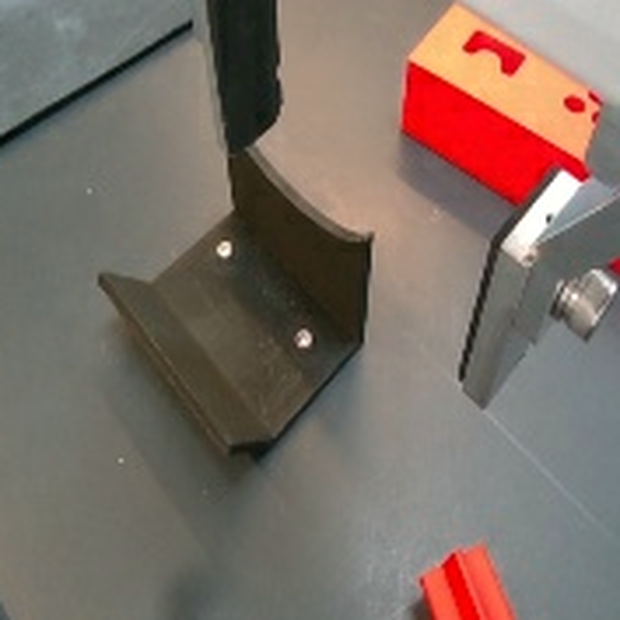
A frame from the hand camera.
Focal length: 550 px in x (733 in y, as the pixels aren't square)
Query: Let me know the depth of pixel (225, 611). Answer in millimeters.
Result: ~270 millimeters.
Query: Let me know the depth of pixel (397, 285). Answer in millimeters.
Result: ~364 millimeters.
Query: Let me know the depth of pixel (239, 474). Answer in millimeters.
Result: ~303 millimeters.
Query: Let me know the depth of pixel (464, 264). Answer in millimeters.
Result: ~371 millimeters.
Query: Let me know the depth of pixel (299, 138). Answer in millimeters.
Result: ~431 millimeters.
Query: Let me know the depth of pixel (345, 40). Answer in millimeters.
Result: ~490 millimeters.
